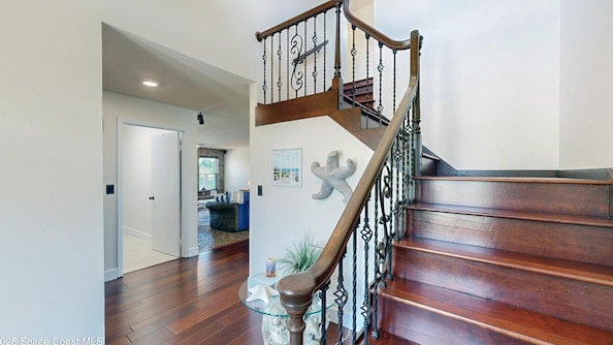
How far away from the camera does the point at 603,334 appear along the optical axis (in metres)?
0.91

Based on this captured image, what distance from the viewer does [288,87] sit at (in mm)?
3136

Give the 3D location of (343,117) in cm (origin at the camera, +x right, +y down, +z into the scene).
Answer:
(33, -49, 230)

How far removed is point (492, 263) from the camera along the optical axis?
3.78 ft

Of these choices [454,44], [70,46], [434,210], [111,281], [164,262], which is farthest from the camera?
[164,262]

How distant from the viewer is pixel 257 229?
302cm

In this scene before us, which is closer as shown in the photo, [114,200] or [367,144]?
[367,144]

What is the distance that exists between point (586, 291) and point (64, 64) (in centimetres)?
300

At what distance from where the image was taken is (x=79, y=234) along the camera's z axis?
5.92ft

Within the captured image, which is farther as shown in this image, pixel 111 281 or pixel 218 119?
pixel 218 119

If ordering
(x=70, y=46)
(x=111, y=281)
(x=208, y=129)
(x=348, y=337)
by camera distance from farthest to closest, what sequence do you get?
(x=208, y=129) → (x=111, y=281) → (x=348, y=337) → (x=70, y=46)

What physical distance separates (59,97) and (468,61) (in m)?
3.33

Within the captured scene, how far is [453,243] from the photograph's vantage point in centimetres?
142

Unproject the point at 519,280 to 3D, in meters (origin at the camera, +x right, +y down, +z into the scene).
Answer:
(0.93, 0.47, 1.09)

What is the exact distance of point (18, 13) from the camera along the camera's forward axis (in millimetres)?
1579

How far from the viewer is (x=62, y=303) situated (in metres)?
1.73

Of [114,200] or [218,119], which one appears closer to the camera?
[114,200]

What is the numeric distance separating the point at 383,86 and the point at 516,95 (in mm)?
1316

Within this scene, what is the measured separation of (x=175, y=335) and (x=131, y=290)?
4.14ft

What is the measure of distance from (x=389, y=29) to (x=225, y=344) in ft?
12.1

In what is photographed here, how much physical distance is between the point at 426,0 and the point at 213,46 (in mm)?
2345

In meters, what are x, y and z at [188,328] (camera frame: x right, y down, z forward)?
(-1.03, 1.37, 2.30)

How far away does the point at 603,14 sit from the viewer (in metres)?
1.40
